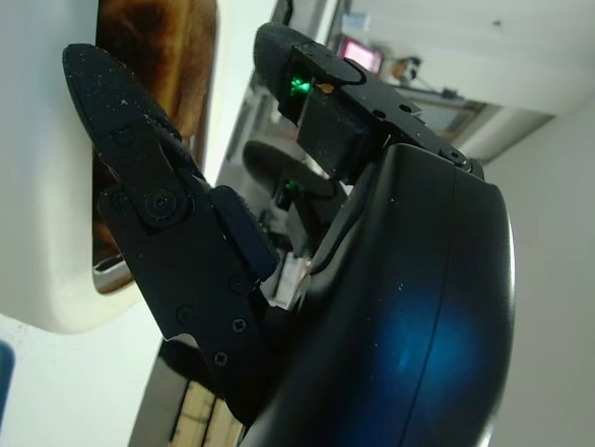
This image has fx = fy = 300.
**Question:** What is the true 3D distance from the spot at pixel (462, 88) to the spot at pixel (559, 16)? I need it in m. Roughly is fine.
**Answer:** About 0.8 m

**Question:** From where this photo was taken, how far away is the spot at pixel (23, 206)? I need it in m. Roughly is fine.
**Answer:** About 0.1 m

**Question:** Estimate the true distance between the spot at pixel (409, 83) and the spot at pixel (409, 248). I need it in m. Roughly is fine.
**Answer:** About 3.0 m

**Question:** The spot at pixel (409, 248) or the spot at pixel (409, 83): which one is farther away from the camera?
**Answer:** The spot at pixel (409, 83)

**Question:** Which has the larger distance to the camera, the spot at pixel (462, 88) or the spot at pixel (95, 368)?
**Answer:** The spot at pixel (462, 88)

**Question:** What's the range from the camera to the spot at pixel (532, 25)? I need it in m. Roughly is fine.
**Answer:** About 1.9 m

